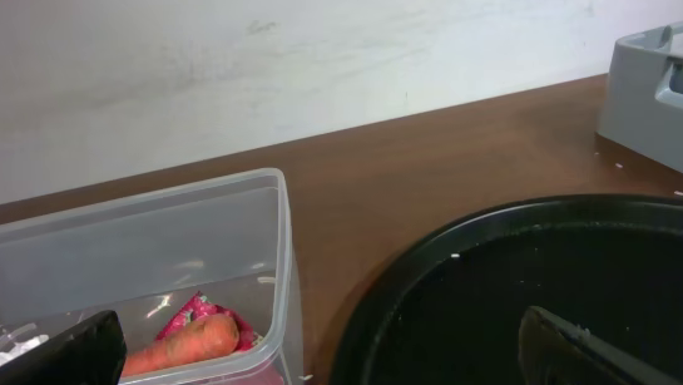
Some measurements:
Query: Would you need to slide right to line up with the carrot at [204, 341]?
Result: No.
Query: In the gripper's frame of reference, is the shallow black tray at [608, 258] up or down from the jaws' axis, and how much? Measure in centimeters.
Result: 11.1 cm down.
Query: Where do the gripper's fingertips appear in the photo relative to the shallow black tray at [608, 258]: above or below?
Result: Below.
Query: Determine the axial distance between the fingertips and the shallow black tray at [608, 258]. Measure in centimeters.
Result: Around 17.9 cm.
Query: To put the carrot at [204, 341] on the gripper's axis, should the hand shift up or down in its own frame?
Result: Down.
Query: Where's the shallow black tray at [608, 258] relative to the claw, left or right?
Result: Right.
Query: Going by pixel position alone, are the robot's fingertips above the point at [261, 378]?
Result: Yes.
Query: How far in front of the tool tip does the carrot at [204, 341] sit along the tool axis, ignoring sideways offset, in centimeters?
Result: Around 13.3 cm.
